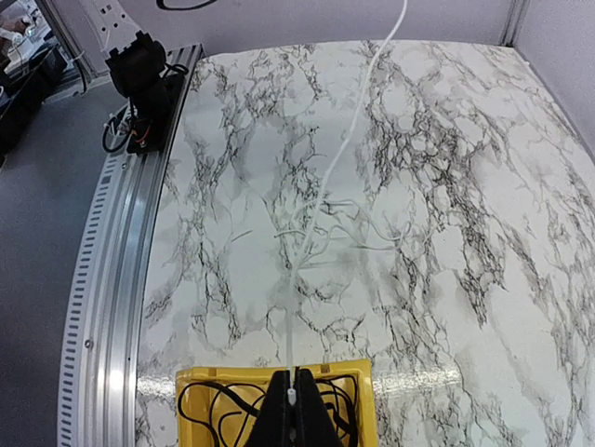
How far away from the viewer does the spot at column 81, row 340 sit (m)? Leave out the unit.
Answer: 0.331
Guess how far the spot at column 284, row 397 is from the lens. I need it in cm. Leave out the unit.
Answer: 7.5
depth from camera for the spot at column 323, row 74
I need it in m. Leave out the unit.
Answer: 0.513
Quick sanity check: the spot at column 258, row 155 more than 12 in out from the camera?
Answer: Yes.
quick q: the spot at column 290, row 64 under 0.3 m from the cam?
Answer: No.
